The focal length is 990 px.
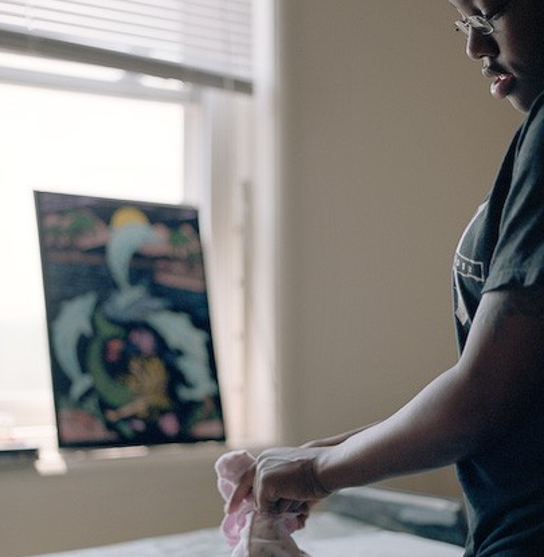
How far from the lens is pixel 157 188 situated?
2.99 metres

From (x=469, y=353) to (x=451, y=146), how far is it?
248cm

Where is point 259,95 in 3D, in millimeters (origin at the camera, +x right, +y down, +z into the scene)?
(-36, -545, 2964)

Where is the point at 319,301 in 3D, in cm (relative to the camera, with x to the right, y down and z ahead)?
(14, 7, 298)

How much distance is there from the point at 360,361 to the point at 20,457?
3.60 ft

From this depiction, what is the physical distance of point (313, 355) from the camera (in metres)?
2.97

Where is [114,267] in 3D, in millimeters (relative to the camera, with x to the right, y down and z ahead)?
(-428, -29, 2698)

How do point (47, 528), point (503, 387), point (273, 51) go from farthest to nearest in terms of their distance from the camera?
point (273, 51) > point (47, 528) > point (503, 387)

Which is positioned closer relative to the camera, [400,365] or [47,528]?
[47,528]

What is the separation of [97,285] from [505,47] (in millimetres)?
1830

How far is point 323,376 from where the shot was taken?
298 cm

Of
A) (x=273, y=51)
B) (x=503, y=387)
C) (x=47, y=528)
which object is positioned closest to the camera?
(x=503, y=387)

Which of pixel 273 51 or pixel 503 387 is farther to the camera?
pixel 273 51

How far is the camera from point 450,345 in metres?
3.17

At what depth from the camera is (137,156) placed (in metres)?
2.96

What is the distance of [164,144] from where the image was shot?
9.83 ft

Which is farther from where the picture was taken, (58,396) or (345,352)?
(345,352)

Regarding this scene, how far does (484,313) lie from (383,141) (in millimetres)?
2326

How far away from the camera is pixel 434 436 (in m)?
0.86

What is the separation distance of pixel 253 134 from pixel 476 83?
2.70 feet

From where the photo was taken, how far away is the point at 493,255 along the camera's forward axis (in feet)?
2.84

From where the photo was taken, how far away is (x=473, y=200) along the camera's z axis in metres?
3.27

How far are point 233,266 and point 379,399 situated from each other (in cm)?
62
